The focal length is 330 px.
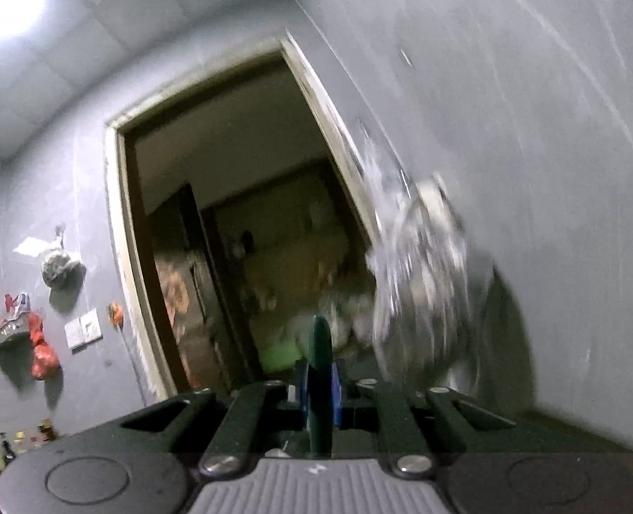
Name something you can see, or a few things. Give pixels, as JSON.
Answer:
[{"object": "knife", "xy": [320, 381]}]

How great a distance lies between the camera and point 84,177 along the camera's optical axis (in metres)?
0.972

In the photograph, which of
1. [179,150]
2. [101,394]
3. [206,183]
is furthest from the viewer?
[206,183]

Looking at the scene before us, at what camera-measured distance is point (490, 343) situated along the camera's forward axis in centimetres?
61.9

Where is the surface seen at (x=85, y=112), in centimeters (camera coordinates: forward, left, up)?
(105.1, 97.5, 64.2)

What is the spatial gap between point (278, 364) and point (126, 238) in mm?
1266

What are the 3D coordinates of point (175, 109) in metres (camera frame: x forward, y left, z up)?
(1.091, 0.534, 0.574)

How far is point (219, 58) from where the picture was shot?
99.2cm

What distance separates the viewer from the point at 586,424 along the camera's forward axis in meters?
0.297

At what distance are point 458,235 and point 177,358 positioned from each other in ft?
2.804

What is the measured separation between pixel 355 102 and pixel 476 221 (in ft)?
1.776

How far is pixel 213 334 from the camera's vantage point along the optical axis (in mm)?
1599

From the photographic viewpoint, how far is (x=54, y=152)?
3.403 feet

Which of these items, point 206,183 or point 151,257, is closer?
point 151,257

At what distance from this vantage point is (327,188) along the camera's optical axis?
7.136 feet

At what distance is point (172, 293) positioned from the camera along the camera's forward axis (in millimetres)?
1701

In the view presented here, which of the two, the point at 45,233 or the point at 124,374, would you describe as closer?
the point at 124,374

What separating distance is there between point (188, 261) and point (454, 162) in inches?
59.70
